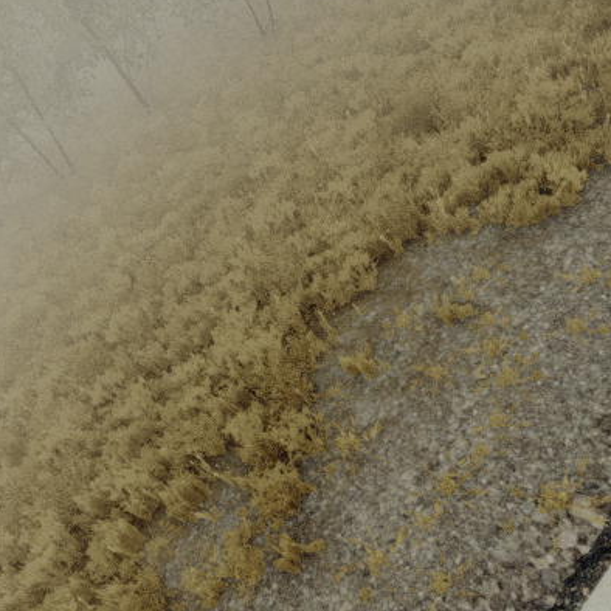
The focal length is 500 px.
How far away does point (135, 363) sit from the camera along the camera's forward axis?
7680 millimetres

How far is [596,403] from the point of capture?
376cm

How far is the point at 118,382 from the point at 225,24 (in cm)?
1938

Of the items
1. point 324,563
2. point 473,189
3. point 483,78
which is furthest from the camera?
point 483,78

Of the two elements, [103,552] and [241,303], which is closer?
[103,552]

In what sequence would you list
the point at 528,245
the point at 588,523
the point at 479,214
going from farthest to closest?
the point at 479,214 > the point at 528,245 > the point at 588,523

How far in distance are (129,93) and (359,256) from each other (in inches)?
784

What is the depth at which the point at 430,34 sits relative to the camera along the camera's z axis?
32.8 feet

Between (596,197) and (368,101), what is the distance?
5288mm

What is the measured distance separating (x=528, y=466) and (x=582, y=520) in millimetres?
561

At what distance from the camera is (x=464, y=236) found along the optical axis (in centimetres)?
600

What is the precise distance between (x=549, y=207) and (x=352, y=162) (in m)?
3.58

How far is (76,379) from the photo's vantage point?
7606 millimetres

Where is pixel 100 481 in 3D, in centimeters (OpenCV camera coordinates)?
(-247, 213, 577)

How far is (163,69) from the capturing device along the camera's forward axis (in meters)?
22.6

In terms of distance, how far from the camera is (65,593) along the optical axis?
489cm

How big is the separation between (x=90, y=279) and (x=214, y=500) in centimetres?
690

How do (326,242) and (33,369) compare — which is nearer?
(326,242)

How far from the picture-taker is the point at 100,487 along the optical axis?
18.7ft

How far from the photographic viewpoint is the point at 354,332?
5802 millimetres

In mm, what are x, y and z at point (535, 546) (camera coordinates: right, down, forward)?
(1606, 1678, 3213)

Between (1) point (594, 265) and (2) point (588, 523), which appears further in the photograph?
(1) point (594, 265)

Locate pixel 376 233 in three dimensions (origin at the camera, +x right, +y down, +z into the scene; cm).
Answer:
(92, -89, 657)
